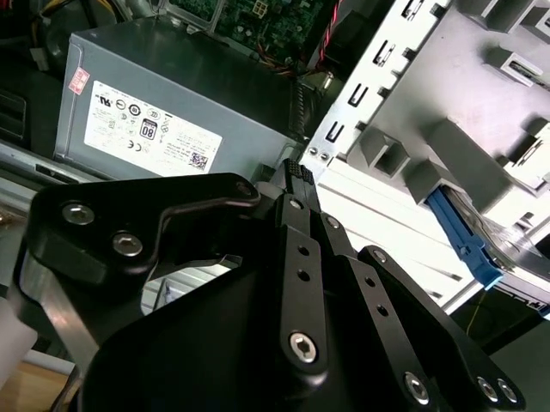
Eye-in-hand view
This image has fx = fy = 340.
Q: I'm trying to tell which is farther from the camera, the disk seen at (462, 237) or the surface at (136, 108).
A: The disk seen at (462, 237)
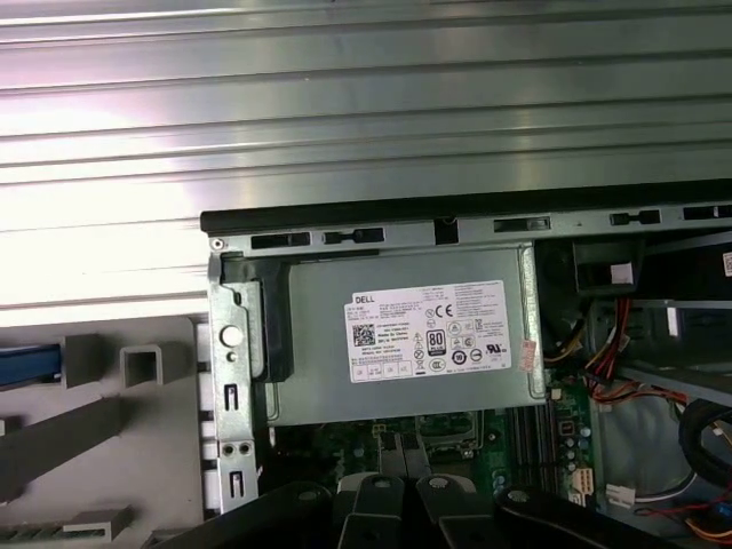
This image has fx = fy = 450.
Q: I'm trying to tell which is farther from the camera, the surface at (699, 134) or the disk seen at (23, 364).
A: The surface at (699, 134)
